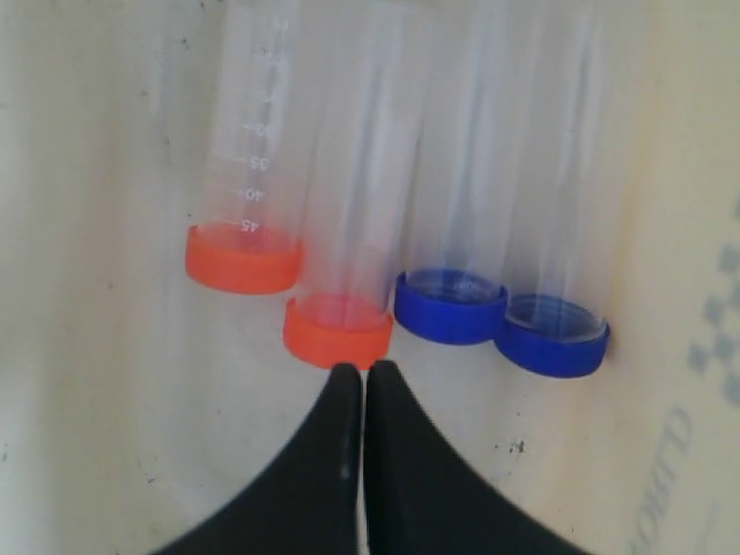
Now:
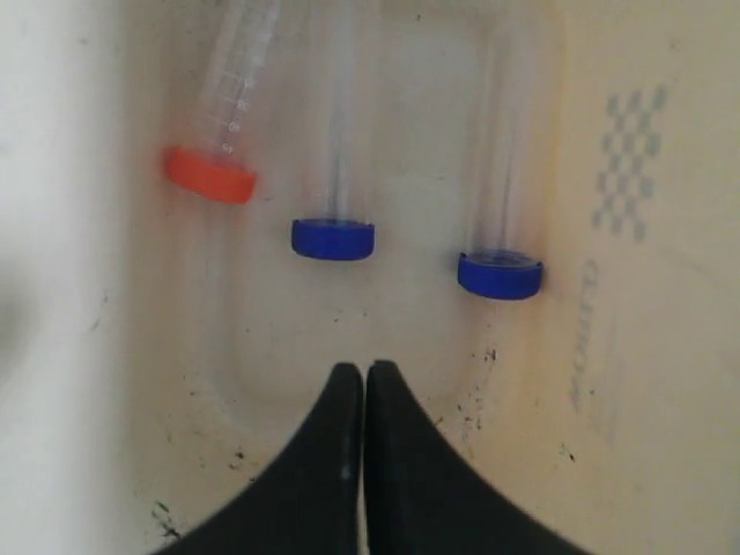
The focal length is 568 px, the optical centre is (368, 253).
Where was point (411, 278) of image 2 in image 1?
[425, 358]
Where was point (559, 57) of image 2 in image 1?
[652, 92]
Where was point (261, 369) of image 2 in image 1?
[235, 454]
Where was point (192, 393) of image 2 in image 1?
[150, 480]
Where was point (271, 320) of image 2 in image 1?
[247, 401]
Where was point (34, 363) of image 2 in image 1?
out of view
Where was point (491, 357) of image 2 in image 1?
[518, 449]
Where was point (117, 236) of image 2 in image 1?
[21, 357]
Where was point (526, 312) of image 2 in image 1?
[569, 410]
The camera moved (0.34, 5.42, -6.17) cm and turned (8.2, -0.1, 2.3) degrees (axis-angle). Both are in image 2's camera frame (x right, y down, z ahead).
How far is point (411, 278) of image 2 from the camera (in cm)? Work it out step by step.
Same point in image 1: (425, 358)
Lens distortion: small
Without the rotation = (425, 358) rotated by (-8.2, 0.1, -2.3) degrees = (434, 442)
Parallax in y = 442 - 278 = 164 px
Pixels from centre = 442 - 253 = 189 px
Depth = (focal length * move down - pixels from centre * move ahead) / parallax = (568 * 5.42 - 189 * (-6.17)) / 164 = (3078.56 - (-1166.13)) / 164 = 4244.69 / 164 = 25.9 cm
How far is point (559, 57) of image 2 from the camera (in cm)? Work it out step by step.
Same point in image 1: (652, 92)
Lens distortion: small
Without the rotation = (652, 92) rotated by (-8.2, 0.1, -2.3) degrees = (640, 166)
Parallax in y = 166 - 57 = 109 px
Pixels from centre = 166 - 253 = -87 px
Depth = (focal length * move down - pixels from centre * move ahead) / parallax = (568 * 5.42 - (-87) * (-6.17)) / 109 = (3078.56 - 536.79) / 109 = 2541.77 / 109 = 23.3 cm
